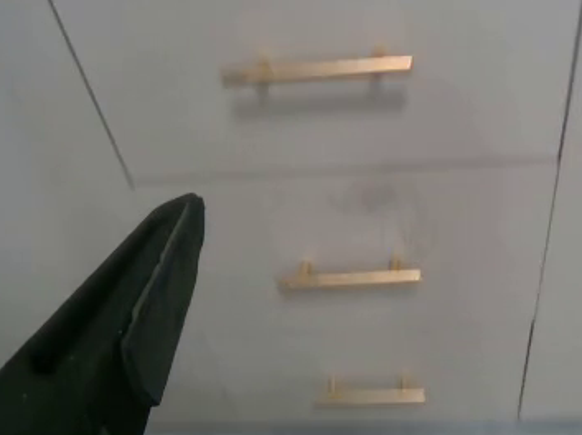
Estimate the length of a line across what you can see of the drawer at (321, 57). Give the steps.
Actual size ~ 40.1 cm
Opposite edges: (78, 57), (571, 57)
Size in the image = 571 - 78 = 493 px
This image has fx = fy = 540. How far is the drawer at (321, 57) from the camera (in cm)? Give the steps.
Depth = focal length * actual size / size in the image = 540 * 40.1 / 493 = 43.9 cm
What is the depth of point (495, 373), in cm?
74.3
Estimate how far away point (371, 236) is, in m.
0.569
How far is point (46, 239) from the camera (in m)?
0.579
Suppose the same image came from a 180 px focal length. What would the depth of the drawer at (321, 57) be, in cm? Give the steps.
Depth = focal length * actual size / size in the image = 180 * 40.1 / 493 = 14.6 cm
